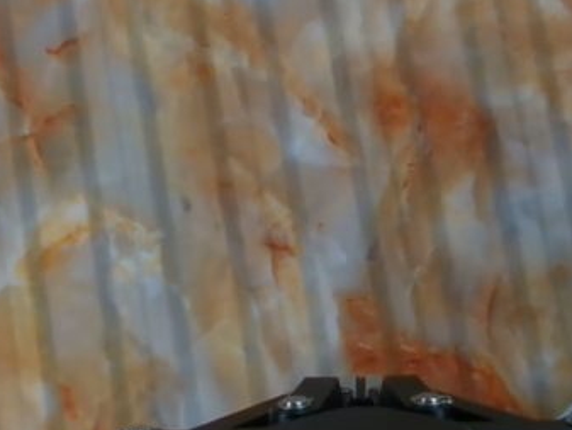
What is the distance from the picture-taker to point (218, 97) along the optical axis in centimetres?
46.9

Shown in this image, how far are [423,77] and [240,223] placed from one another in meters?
0.140

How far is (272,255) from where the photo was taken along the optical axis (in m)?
0.456

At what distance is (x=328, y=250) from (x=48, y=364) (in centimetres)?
17.8

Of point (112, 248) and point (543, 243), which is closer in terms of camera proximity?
point (543, 243)

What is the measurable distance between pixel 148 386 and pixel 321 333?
106 millimetres

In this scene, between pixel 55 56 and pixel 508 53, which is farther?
pixel 55 56

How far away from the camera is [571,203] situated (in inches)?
16.92

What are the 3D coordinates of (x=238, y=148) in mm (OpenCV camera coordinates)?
(-28, -40, 464)

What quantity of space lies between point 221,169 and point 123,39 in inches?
4.00

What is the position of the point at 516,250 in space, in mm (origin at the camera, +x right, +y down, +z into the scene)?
(133, 21, 433)

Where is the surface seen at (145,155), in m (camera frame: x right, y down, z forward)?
(-0.084, -0.036, 0.474)

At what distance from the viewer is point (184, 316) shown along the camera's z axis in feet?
1.515

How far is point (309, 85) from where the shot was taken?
1.509 feet

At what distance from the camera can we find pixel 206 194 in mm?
465

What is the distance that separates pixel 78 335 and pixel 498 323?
0.807 ft

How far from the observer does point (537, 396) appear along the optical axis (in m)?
0.426

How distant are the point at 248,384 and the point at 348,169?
13.8 centimetres

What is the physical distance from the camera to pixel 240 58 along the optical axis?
46.9 centimetres

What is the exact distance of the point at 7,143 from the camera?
48.8 centimetres
